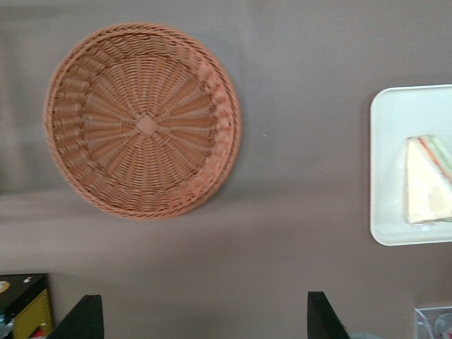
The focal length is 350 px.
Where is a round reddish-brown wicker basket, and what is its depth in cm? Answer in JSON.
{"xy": [143, 126], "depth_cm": 56.6}
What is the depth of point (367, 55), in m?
0.56
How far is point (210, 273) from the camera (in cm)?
61.5
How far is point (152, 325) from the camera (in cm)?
63.3
